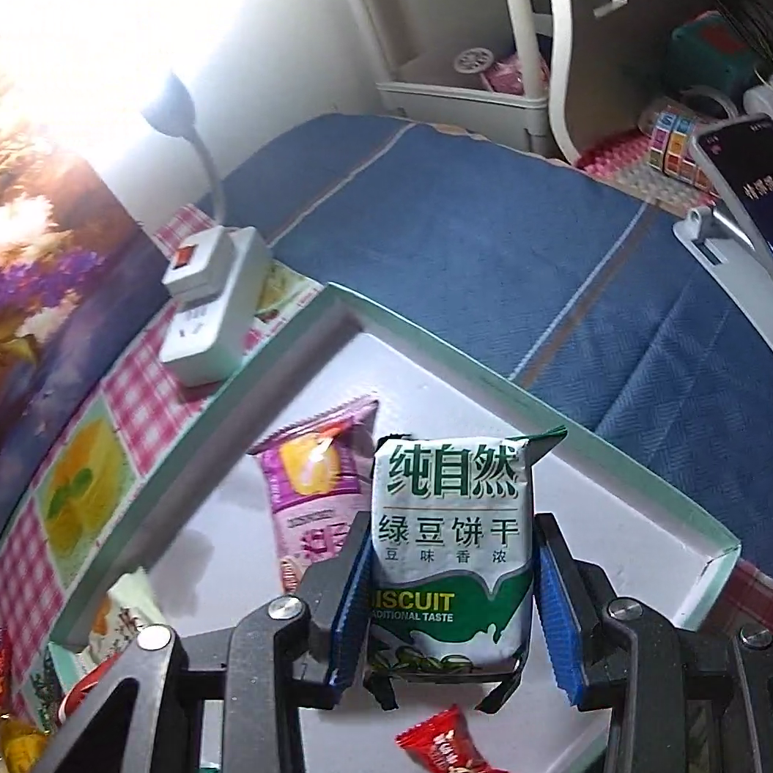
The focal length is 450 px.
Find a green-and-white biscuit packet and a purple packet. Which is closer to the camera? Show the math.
Green-and-white biscuit packet: at (453, 549), depth ≈ 10.4 cm
Purple packet: at (317, 483), depth ≈ 16.7 cm
Compare the depths: 10.4 < 16.7
Answer: green-and-white biscuit packet
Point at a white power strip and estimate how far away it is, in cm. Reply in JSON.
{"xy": [215, 300], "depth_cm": 24.9}
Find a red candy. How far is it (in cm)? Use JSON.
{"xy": [450, 760], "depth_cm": 12.9}
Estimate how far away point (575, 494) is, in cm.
18.4
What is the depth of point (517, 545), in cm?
10.3
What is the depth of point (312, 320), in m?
0.235
